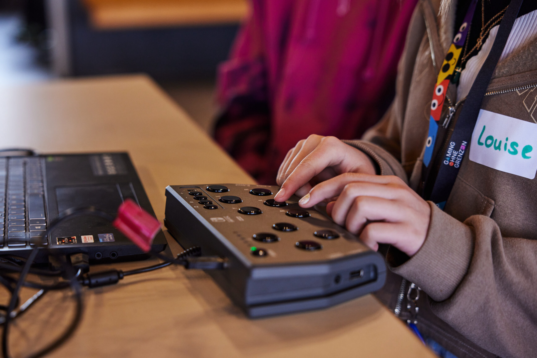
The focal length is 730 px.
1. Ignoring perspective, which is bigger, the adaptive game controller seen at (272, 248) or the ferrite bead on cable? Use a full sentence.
Taking the adaptive game controller seen at (272, 248) and the ferrite bead on cable at their real sizes, the bigger is the adaptive game controller.
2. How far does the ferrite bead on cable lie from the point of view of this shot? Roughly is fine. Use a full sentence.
Along the camera's viewing axis, the ferrite bead on cable is 79 centimetres out.
